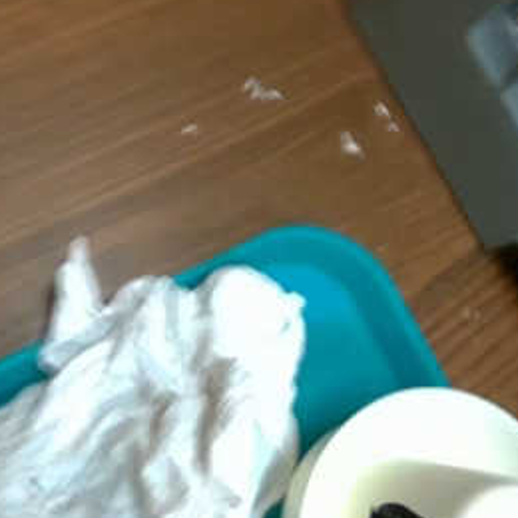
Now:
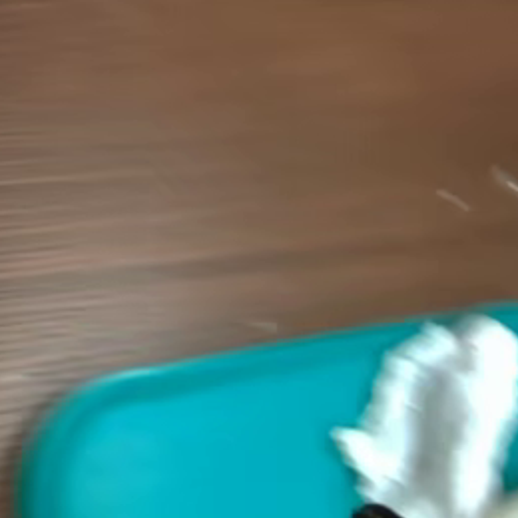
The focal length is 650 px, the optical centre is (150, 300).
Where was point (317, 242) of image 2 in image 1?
[35, 230]
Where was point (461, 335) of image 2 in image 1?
[207, 288]
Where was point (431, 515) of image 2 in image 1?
[207, 499]
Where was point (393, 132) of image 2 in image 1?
[102, 78]
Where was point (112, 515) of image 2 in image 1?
out of view
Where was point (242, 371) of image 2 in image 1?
out of view
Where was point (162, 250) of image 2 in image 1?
out of view
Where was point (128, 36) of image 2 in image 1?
out of view
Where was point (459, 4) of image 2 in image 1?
out of view
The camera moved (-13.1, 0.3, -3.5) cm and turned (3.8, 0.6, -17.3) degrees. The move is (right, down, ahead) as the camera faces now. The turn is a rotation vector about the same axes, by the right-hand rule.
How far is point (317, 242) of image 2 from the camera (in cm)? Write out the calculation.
In image 1: (35, 230)
Lens distortion: small
Without the rotation = (35, 230) rotated by (-3.8, -0.6, 17.3) degrees = (48, 241)
Parallax in x = 48 - 317 = -269 px
Pixels from centre = 48 - 150 = -102 px
Depth = (focal length * move right - pixels from centre * move ahead) / parallax = (650 * (-13.1) - (-102) * (-3.5)) / (-269) = (-8515 - 357) / (-269) = -8872 / (-269) = 33.0 cm
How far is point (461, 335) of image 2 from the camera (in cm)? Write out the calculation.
In image 1: (207, 288)
Lens distortion: small
Without the rotation = (207, 288) rotated by (-3.8, -0.6, 17.3) degrees = (195, 347)
Parallax in x = 195 - 461 = -266 px
Pixels from centre = 195 - 150 = 45 px
Depth = (focal length * move right - pixels from centre * move ahead) / parallax = (650 * (-13.1) - 45 * (-3.5)) / (-266) = (-8515 - (-157.5)) / (-266) = -8357.5 / (-266) = 31.4 cm
